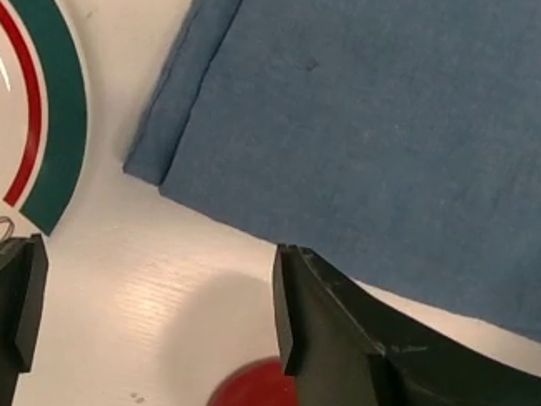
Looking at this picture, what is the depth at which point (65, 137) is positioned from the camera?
28.3 centimetres

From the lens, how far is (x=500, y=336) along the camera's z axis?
457mm

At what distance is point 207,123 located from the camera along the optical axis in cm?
31.7

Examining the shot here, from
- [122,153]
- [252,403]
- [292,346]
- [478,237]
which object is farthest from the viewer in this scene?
[478,237]

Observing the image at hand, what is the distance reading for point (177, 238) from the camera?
1.116 ft

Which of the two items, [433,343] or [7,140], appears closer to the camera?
[433,343]

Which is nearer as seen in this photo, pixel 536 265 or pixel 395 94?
pixel 395 94

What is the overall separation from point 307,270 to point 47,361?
0.255 metres

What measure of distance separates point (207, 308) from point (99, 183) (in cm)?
9.7

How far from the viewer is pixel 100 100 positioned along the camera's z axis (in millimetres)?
299

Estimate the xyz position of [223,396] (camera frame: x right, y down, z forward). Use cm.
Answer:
(-2.7, 11.1, 37.8)

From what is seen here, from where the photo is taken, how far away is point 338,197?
0.359 m

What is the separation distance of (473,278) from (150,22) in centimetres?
24.7

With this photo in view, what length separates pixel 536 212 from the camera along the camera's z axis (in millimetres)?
415

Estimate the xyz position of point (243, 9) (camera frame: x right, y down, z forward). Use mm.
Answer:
(-13, -91, 304)

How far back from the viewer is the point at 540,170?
0.404 metres

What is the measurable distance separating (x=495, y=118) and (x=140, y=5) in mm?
209

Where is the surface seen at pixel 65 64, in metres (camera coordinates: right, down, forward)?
(-0.088, -0.060, 0.270)

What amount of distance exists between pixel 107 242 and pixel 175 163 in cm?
5.5

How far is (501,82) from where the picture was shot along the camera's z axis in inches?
14.81

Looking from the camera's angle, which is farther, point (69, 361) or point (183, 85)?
point (69, 361)

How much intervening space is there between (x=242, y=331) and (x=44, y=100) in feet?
0.576

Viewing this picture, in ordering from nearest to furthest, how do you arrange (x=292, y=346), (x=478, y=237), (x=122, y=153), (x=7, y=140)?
(x=292, y=346) → (x=7, y=140) → (x=122, y=153) → (x=478, y=237)
